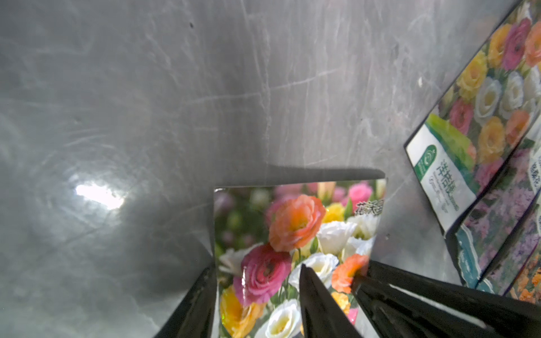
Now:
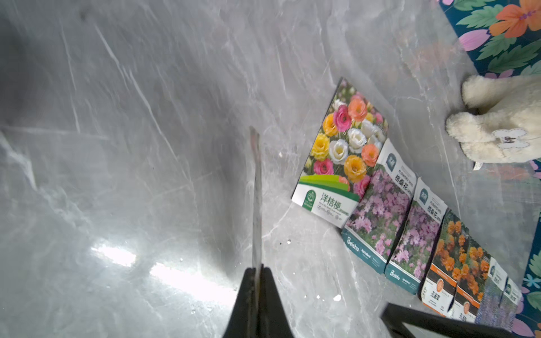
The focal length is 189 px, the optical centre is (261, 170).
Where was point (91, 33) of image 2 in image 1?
out of view
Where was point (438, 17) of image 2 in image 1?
out of view
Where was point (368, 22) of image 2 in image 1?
out of view
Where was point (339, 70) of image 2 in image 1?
out of view
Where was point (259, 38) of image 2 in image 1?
out of view
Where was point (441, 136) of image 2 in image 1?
out of view
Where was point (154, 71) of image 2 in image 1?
out of view
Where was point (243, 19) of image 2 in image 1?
out of view
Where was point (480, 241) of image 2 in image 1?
out of view
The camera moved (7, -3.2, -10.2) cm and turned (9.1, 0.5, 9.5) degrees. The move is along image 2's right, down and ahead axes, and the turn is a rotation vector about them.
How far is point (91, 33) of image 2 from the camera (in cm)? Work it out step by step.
In image 1: out of view, so can't triangulate
Depth by eye ~ 16.3 cm
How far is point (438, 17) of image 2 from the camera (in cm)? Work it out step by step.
In image 1: out of view, so can't triangulate
Depth by eye ~ 35.4 cm
